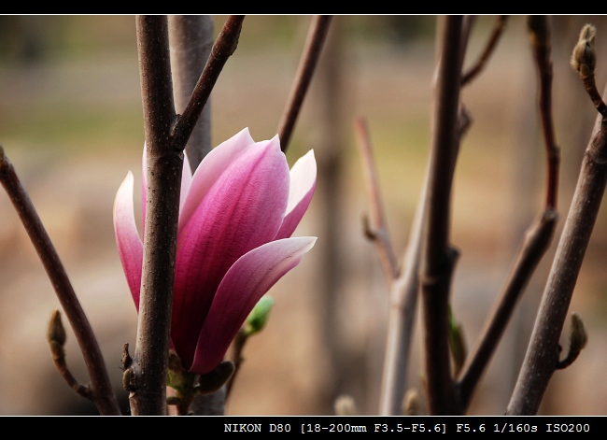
As for the magnolia flower and the green sprout at flower base, the farther away is the green sprout at flower base.
Measured from the camera, the curved petal at pixel (225, 234) is 36.1 cm away.
The additional distance from the camera to the spot at (402, 291), beyond the vertical branch at pixel (155, 218), is 19.5 cm.
